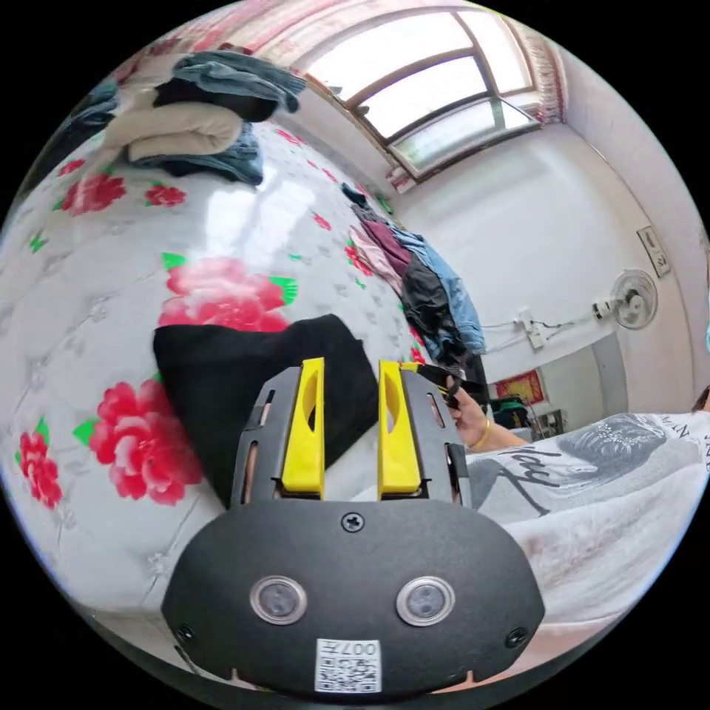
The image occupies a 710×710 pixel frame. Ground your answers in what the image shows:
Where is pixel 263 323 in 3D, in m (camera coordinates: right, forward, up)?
(-0.132, 0.274, 0.052)

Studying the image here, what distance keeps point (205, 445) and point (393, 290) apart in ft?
2.58

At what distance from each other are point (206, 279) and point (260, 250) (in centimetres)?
13.4

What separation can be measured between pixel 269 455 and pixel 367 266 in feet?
2.31

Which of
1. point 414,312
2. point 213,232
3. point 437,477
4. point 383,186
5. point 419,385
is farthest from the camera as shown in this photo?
point 383,186

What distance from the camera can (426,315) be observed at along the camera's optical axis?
805 mm

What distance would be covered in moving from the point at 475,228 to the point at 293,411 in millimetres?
2111

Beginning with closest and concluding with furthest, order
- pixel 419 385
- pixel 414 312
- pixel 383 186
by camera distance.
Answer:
pixel 419 385 → pixel 414 312 → pixel 383 186

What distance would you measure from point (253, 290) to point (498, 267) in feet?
6.16

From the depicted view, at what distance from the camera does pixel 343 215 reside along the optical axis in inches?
28.71

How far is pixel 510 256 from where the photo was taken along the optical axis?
1.33m

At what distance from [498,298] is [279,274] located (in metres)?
1.76

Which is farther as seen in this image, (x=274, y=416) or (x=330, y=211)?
(x=330, y=211)

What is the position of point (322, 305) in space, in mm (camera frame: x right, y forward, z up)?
(-69, 393, 106)

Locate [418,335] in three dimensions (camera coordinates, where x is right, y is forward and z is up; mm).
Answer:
(238, 799, 98)

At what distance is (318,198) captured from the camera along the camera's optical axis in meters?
0.62

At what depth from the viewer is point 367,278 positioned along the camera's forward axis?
0.63 meters

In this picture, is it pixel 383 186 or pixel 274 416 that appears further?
pixel 383 186

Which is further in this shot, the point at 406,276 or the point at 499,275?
the point at 499,275

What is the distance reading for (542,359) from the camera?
1.29 meters

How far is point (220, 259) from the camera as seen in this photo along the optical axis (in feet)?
0.82

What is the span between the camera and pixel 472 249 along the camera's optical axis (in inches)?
59.76

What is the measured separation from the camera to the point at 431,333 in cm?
81.6
